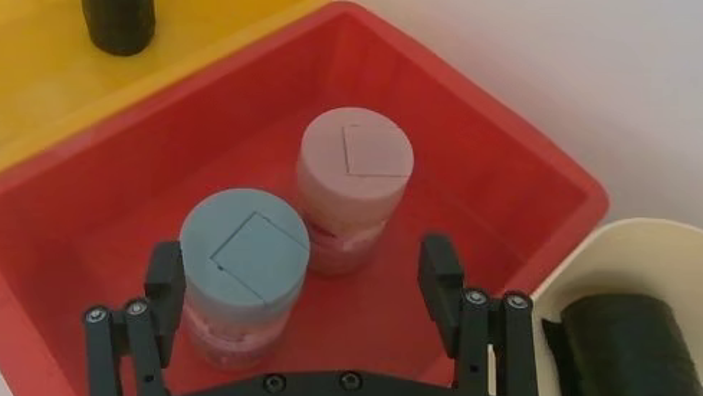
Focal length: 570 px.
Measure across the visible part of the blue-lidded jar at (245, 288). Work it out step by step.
Actual span ~ 7.0 cm
Opposite edges: (245, 189), (245, 353)
Apparent span = 353 - 189 = 164 px
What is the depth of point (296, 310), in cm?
28.2
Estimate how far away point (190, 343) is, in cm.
26.5
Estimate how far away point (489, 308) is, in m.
0.146
